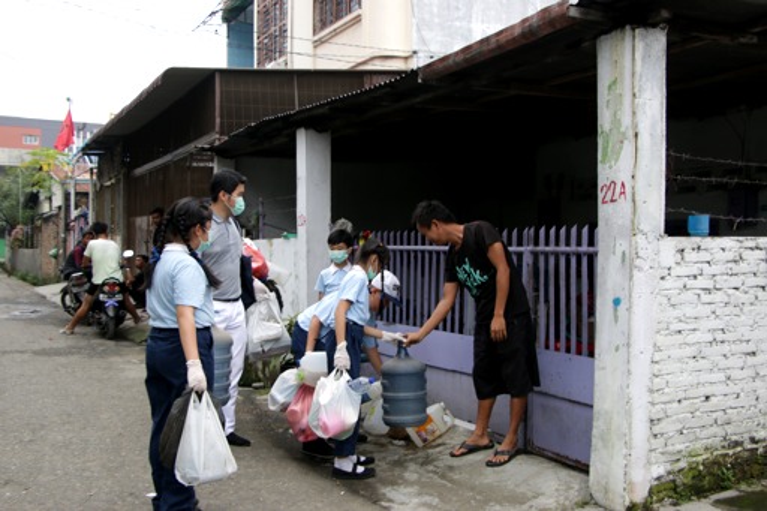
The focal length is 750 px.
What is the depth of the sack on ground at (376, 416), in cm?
602.3
